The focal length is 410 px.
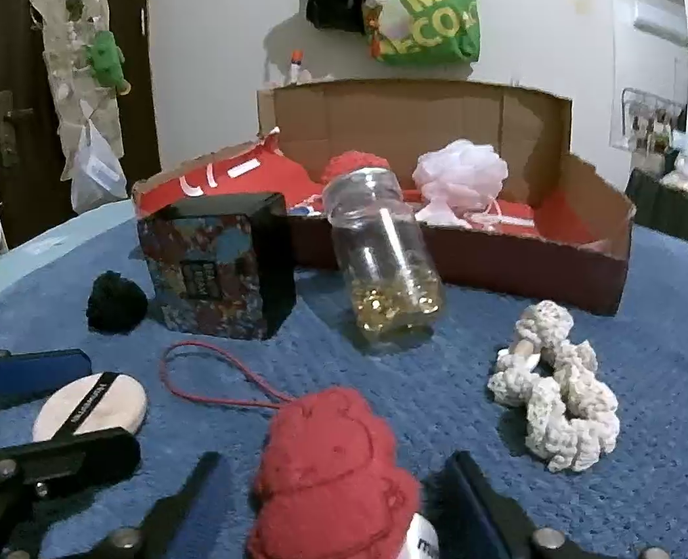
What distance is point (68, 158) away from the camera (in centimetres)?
113.0

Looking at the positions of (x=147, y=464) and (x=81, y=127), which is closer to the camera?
(x=147, y=464)

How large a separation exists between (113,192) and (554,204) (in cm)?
133.3

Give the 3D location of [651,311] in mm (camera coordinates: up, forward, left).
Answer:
(-10, 220, -213)

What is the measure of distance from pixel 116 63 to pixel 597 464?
1.654m

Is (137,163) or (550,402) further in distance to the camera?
(137,163)

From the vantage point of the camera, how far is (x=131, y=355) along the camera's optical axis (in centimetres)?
18.8

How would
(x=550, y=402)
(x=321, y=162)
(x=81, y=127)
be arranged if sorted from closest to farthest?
(x=550, y=402) → (x=321, y=162) → (x=81, y=127)

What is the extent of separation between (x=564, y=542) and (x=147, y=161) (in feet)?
6.029

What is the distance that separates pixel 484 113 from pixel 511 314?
0.304 meters

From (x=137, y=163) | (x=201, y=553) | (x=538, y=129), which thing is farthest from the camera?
(x=137, y=163)

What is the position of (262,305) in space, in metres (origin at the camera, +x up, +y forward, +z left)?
(-0.012, 0.190, 0.039)

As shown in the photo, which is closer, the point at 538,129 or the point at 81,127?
the point at 538,129

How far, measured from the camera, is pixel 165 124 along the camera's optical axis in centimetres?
156.9

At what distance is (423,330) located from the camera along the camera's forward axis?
0.664 ft

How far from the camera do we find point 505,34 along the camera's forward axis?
1049mm

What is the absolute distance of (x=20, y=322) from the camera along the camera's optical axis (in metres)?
0.232

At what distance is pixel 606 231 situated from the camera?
224 mm

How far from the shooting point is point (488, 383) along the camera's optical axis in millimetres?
161

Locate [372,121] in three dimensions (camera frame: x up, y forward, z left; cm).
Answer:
(19.4, 46.6, -3.5)

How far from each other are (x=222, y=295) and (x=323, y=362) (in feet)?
0.199

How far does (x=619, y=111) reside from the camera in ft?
3.331

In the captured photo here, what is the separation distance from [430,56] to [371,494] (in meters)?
1.254
